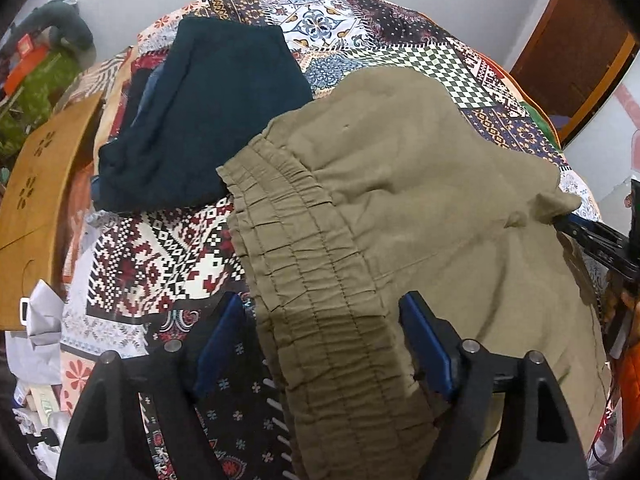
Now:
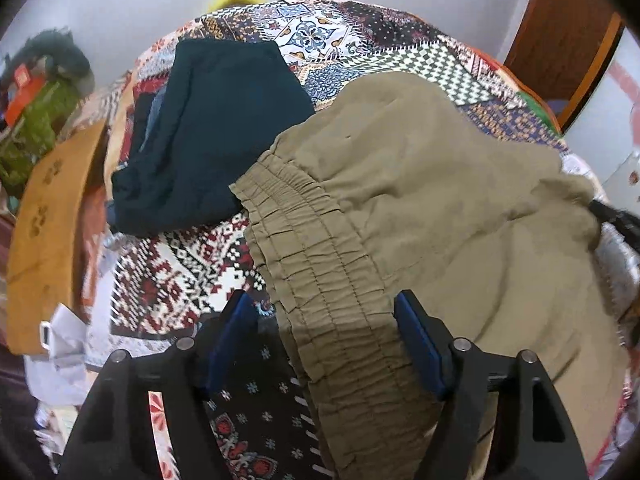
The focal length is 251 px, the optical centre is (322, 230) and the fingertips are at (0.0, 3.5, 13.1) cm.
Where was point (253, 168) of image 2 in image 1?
[243, 152]
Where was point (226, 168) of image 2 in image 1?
[217, 150]
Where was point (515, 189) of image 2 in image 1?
[513, 196]
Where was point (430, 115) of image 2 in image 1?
[432, 113]
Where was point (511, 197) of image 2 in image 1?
[508, 204]
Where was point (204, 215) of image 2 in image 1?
[189, 197]
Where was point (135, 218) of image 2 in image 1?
[119, 196]
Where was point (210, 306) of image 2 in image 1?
[186, 293]
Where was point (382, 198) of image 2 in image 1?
[377, 193]
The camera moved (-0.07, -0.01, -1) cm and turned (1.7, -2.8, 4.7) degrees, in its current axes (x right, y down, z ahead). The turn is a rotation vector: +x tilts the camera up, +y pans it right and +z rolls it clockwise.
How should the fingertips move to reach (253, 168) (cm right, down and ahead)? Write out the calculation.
In image 1: (243, 152)
Lens distortion: small
Corrected for the turn = (243, 152) rotated by (-1.7, 2.8, -4.7) degrees = (251, 167)
Shift in x = 251 − 253 = -2 px, too small to triangulate
Depth ≈ 21.6 cm
Right of the camera ≈ -6.2 cm
Down from the camera ≈ -5.5 cm
From the fingertips = (right, down, depth) − fingertips = (-6.2, -5.5, 21.6) − (0.0, 3.5, 13.1) = (-6.2, -9.0, 8.5) cm
If I closed now, would that point be between the fingertips? no
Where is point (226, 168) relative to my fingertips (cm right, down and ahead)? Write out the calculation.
In image 1: (217, 150)
Lens distortion: too large to triangulate
Depth ≈ 24.2 cm
Right of the camera ≈ -9.9 cm
Down from the camera ≈ -6.4 cm
From the fingertips = (right, down, depth) − fingertips = (-9.9, -6.4, 24.2) − (0.0, 3.5, 13.1) = (-9.9, -9.9, 11.1) cm
If I closed now, would that point be between the fingertips? no
